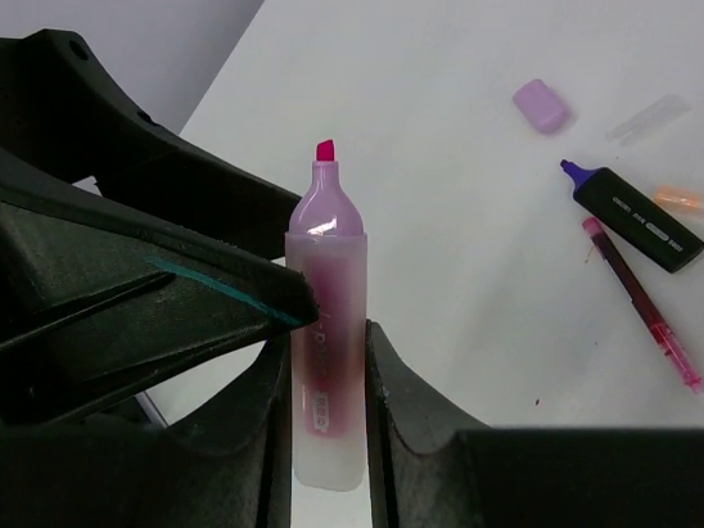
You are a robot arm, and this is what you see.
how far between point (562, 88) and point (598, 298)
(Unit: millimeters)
Approx. 163 mm

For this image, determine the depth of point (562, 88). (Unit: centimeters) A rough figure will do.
Approx. 37 cm

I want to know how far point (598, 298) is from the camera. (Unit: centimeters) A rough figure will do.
Approx. 30 cm

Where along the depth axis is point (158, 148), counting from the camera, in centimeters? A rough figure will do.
Approx. 17 cm

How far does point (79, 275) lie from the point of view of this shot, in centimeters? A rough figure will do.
Approx. 12 cm

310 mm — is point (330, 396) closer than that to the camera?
Yes

